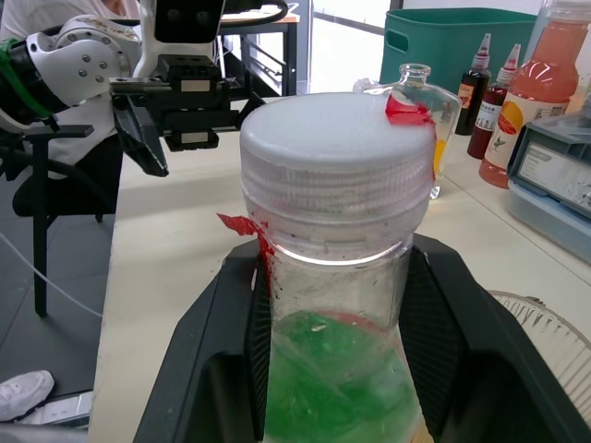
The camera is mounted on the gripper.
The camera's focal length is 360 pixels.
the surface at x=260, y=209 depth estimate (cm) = 6.9
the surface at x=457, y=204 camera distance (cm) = 41.1
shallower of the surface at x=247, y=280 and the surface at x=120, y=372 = surface at x=247, y=280
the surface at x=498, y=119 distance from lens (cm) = 43.1
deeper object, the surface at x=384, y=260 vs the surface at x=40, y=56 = surface at x=40, y=56
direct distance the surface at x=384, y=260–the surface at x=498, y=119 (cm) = 44.2
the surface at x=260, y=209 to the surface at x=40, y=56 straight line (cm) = 29.0
